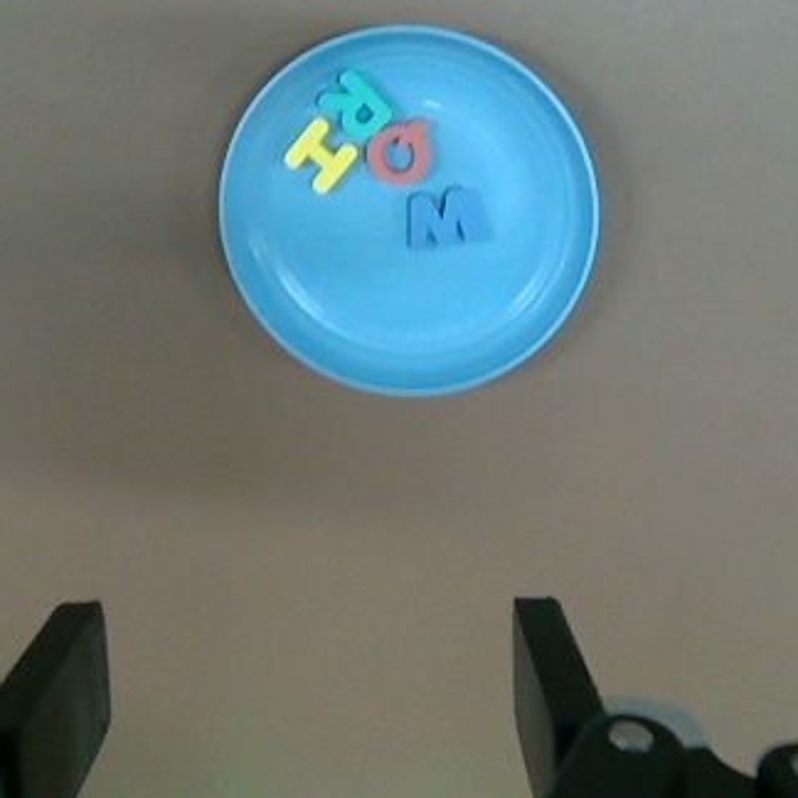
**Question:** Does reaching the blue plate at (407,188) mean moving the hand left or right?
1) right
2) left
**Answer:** 1

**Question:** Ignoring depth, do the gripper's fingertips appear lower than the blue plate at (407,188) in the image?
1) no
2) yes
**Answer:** 2

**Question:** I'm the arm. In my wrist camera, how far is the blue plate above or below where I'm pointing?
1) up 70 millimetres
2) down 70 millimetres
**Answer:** 1

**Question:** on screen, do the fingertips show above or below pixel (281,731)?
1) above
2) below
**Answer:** 1

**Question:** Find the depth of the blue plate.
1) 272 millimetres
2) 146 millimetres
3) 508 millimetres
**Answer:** 3

